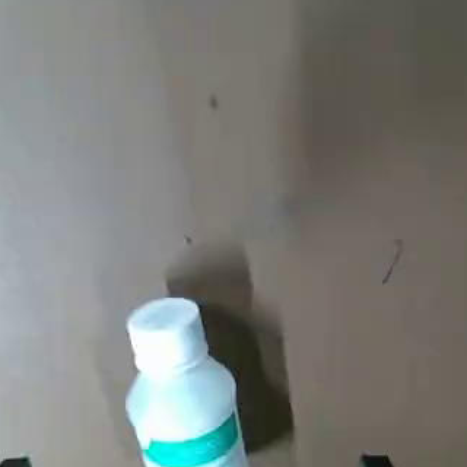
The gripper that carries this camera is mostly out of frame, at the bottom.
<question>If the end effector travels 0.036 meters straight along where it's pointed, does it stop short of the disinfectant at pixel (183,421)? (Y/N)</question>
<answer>Y</answer>
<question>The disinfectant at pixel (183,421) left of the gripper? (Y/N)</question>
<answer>Y</answer>
